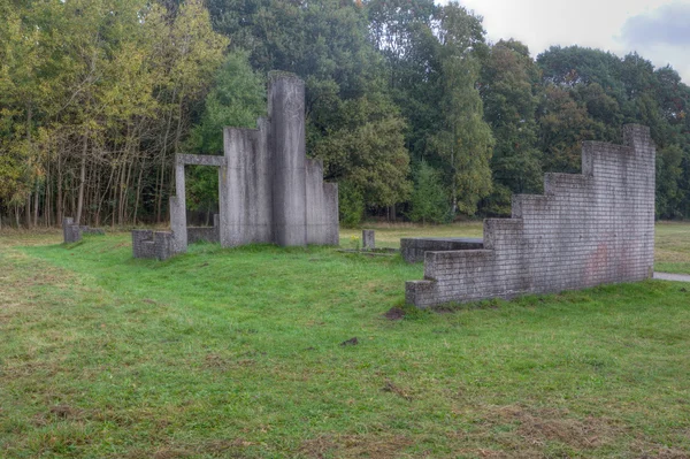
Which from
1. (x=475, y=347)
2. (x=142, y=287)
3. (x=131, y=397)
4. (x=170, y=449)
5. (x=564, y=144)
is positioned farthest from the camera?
(x=564, y=144)

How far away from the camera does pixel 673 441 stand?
4516 millimetres

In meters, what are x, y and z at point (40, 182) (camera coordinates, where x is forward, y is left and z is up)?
(31.02, 16.23, 2.52)

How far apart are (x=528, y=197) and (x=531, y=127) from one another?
41791 mm

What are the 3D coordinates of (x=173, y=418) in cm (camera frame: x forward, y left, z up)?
(486, 144, -157)

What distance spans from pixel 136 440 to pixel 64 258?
17.2 meters

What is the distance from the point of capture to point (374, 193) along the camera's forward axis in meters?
41.3

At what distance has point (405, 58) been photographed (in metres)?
50.6

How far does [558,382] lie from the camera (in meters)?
6.00

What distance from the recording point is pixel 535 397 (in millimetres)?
5516

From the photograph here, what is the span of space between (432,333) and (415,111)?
40042 mm

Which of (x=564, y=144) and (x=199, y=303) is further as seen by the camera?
(x=564, y=144)

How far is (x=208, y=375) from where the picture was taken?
241 inches

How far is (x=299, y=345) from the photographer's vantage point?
7.52 m

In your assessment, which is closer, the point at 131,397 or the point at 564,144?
the point at 131,397

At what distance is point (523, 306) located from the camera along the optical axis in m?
10.6

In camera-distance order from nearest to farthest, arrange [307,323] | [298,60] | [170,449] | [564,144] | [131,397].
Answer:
[170,449] → [131,397] → [307,323] → [298,60] → [564,144]

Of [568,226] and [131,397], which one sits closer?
[131,397]

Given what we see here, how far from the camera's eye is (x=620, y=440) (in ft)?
14.8

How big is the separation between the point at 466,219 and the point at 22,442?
45.9 meters

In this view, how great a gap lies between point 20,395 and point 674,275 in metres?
15.8

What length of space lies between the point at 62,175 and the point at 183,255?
1947cm

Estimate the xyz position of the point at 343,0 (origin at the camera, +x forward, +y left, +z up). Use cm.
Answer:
(4703, 14, 1851)
